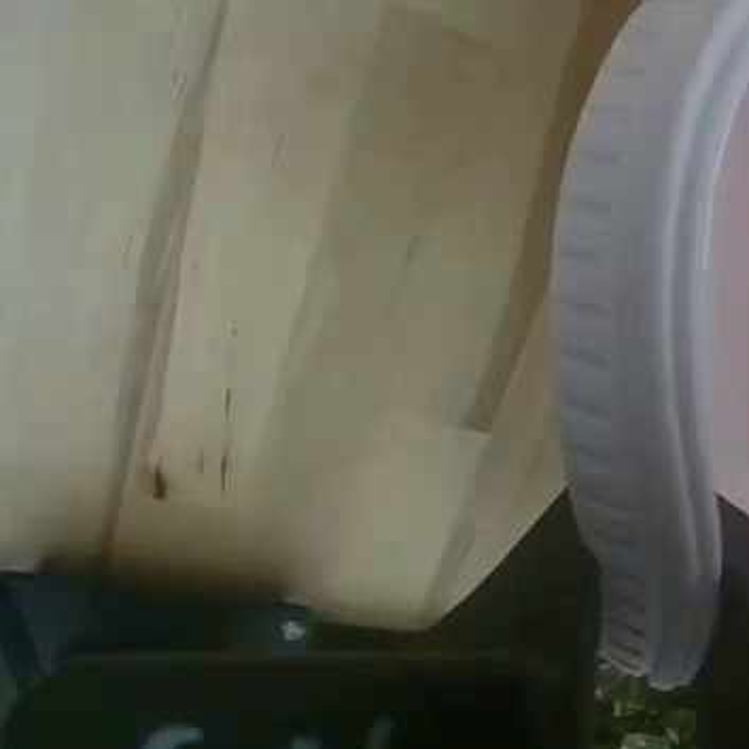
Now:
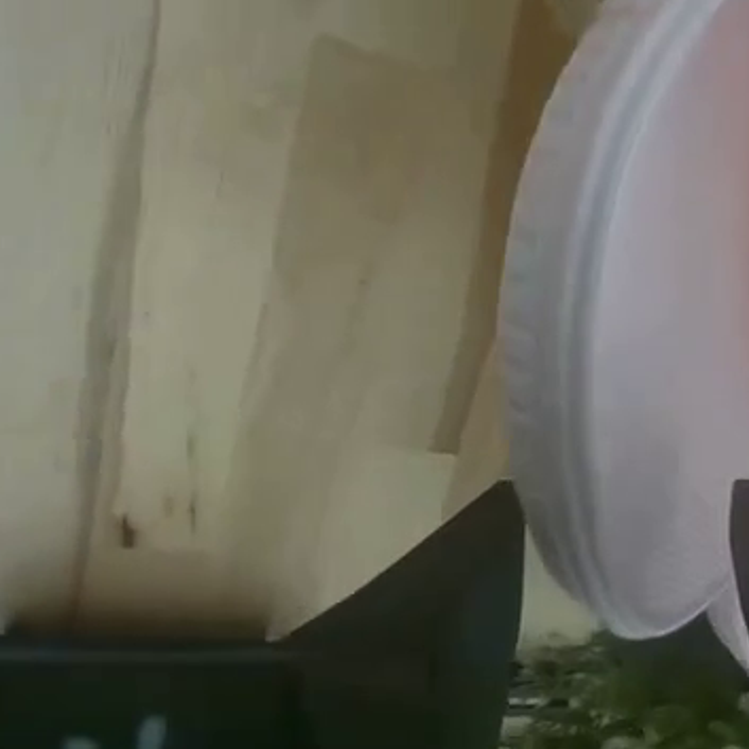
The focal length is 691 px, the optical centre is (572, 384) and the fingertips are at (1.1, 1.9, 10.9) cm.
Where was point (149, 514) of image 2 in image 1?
[182, 468]
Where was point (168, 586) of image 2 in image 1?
[196, 540]
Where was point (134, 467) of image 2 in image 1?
[171, 421]
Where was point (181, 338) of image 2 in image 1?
[226, 297]
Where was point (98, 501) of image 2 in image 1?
[134, 451]
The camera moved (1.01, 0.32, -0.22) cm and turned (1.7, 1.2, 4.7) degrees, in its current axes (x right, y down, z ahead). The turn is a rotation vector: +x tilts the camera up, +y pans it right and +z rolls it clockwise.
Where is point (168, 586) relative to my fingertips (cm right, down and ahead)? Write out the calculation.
In image 1: (196, 540)
Lens distortion: small
Corrected for the turn = (196, 540) rotated by (-1.7, -1.2, -4.7) degrees = (189, 595)
Shift in x = 189 - 168 = 21 px
Pixels from centre = 189 - 572 = -383 px
Depth = (focal length * move right - pixels from centre * move ahead) / shift = (691 * 1.01 - (-383) * (-0.22)) / 21 = (697.91 - 84.26) / 21 = 613.65 / 21 = 29.2 cm
Right of the camera ≈ -17.3 cm
Down from the camera ≈ 8.6 cm
Offset = (right, down, depth) - fingertips = (-17.3, 8.6, 29.2) - (1.1, 1.9, 10.9) = (-18.4, 6.7, 18.3) cm
Between the fingers? no
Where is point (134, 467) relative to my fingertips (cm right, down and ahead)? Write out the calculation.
In image 1: (171, 421)
Lens distortion: small
Corrected for the turn = (171, 421) rotated by (-1.7, -1.2, -4.7) degrees = (156, 476)
Shift in x = 156 - 134 = 22 px
Pixels from centre = 156 - 572 = -416 px
Depth = (focal length * move right - pixels from centre * move ahead) / shift = (691 * 1.01 - (-416) * (-0.22)) / 22 = (697.91 - 91.52) / 22 = 606.39 / 22 = 27.6 cm
Right of the camera ≈ -17.7 cm
Down from the camera ≈ 3.3 cm
Offset = (right, down, depth) - fingertips = (-17.7, 3.3, 27.6) - (1.1, 1.9, 10.9) = (-18.8, 1.4, 16.7) cm
Between the fingers? no
